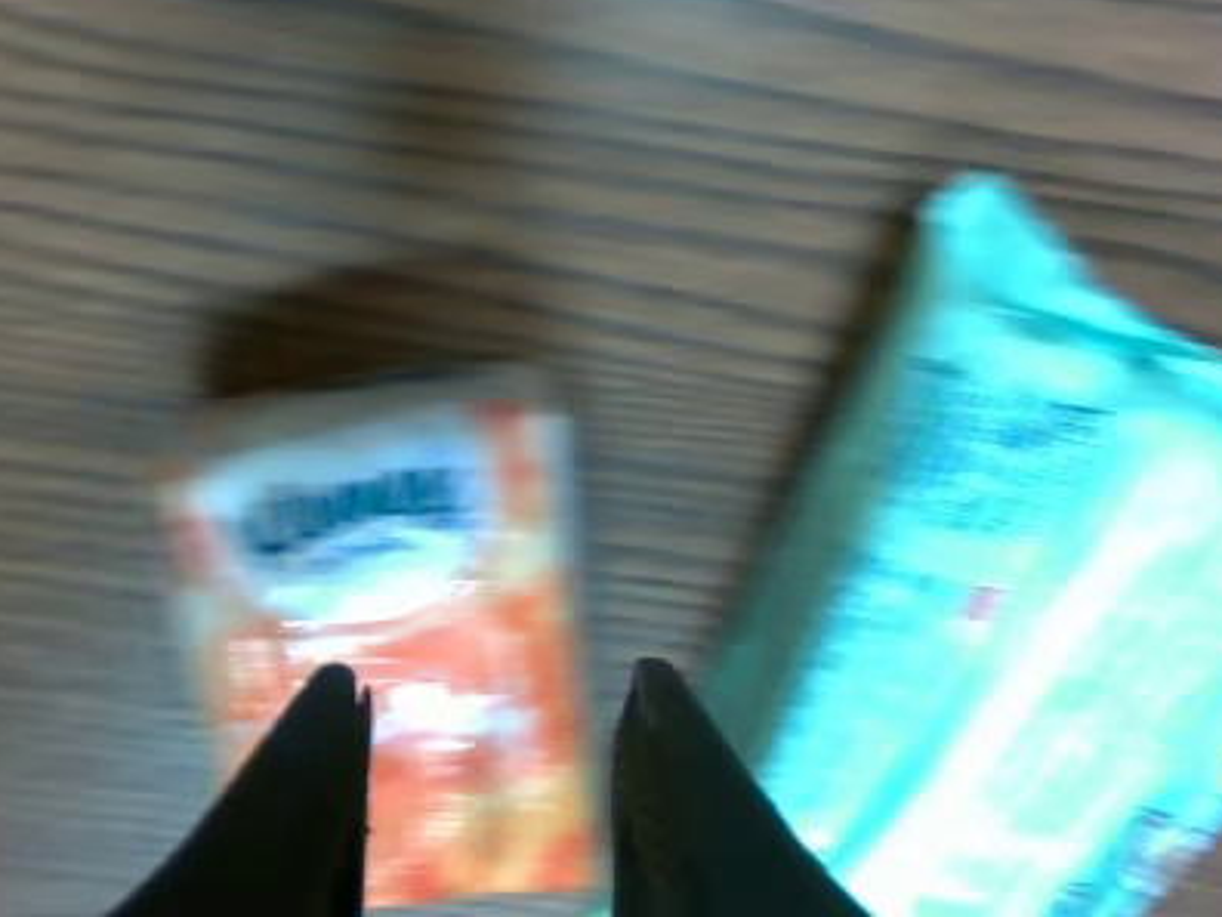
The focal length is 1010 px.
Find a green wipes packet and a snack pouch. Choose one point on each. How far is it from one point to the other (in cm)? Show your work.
Green wipes packet: pixel (1103, 560), depth ~ 12.9 cm
Snack pouch: pixel (368, 501), depth ~ 12.5 cm
Difference across the image ~ 9.5 cm
Depth difference = 12.9 - 12.5 = 0.4 cm
Total distance = sqrt(difference across the image**2 + depth difference**2) = sqrt(9.5**2 + 0.4**2) = 9.5 cm
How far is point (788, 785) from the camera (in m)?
0.14
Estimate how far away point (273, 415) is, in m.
0.13
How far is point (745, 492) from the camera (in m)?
0.15
